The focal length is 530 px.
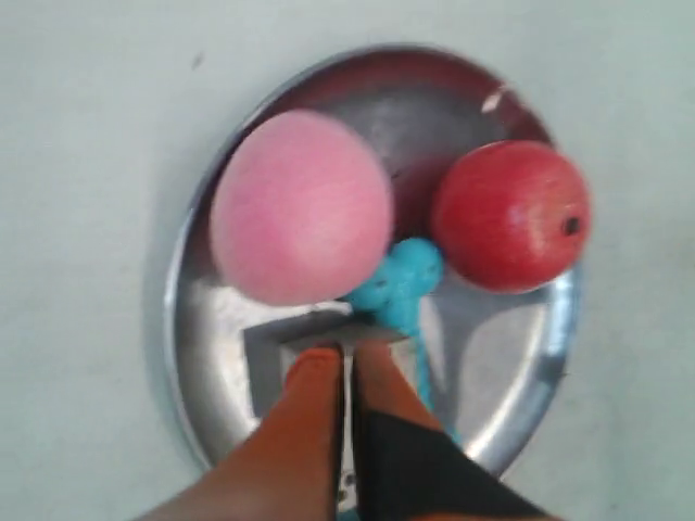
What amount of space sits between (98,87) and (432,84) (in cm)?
16.8

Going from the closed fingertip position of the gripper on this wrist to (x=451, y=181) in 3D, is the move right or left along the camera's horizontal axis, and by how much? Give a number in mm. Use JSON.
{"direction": "right", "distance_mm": 55}

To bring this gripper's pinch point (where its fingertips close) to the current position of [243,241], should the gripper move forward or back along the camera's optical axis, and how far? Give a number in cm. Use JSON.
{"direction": "forward", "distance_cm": 9.4}

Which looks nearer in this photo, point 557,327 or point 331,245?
point 331,245

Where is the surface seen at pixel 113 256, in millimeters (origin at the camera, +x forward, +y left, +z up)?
(234, 101, -9)

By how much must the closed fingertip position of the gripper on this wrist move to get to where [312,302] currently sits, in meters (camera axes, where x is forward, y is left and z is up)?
(0.102, 0.016, 0.005)

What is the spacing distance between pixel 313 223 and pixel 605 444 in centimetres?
31.9

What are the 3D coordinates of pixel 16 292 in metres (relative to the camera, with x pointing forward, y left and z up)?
(0.218, 0.133, -0.023)

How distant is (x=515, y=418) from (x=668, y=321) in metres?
0.182

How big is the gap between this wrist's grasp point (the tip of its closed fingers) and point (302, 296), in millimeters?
99

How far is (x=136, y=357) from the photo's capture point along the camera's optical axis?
24.0cm

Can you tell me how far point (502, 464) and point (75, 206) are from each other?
0.279m

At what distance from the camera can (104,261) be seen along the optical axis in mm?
233

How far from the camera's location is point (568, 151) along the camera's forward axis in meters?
0.372

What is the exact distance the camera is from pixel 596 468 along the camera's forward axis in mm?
389

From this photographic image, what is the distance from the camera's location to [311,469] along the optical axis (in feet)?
0.227

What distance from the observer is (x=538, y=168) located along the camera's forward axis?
0.863ft

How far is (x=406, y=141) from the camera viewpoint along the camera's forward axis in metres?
0.300

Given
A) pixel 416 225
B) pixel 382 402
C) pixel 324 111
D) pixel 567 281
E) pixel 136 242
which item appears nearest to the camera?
pixel 382 402

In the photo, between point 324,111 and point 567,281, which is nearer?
point 324,111

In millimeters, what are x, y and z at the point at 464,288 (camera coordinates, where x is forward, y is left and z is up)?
(325, -72, -31)

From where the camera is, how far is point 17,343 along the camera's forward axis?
219 millimetres

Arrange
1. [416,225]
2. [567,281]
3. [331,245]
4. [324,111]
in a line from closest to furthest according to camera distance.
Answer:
[331,245]
[324,111]
[416,225]
[567,281]

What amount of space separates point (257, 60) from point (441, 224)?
0.126 metres

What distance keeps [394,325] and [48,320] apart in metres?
0.156

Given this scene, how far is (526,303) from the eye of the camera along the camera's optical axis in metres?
0.349

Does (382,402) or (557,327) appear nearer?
(382,402)
